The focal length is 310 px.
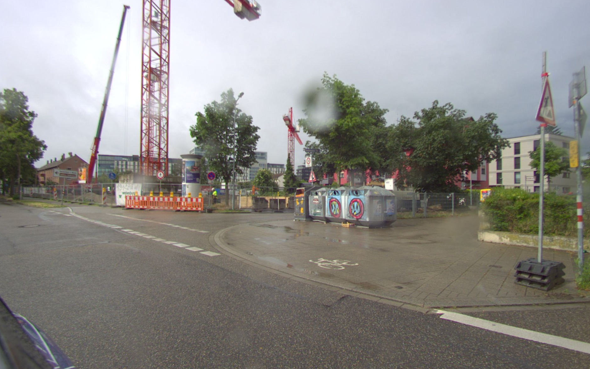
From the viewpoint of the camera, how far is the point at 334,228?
13.6 m

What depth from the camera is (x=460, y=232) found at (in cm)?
1052

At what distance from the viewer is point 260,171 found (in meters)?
67.6

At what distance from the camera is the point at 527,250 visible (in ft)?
25.6

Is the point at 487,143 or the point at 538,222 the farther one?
the point at 487,143

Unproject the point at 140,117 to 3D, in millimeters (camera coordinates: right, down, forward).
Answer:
(-15597, -6512, 31578)

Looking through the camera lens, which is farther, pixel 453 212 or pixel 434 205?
pixel 434 205

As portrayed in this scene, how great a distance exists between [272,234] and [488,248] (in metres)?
6.27

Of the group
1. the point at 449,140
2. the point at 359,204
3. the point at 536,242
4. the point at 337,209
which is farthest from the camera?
the point at 449,140

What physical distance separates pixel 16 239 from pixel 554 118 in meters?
13.1

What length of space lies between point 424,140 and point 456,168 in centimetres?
305

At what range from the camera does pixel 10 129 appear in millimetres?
42815

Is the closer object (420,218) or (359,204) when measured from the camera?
(359,204)

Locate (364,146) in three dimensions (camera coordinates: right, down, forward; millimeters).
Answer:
(3755, -1988, 17017)

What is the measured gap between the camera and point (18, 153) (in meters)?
44.4

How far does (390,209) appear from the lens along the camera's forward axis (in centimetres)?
1236

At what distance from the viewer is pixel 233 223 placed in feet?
49.9

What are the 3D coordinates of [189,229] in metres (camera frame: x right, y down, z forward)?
(-3.99, 1.66, 11.92)

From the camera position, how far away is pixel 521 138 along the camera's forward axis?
6343cm

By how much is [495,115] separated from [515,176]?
56368 millimetres

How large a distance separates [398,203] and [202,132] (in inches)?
648

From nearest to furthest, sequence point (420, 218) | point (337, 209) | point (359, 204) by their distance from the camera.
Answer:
point (359, 204)
point (337, 209)
point (420, 218)

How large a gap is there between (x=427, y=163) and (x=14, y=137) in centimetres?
5180
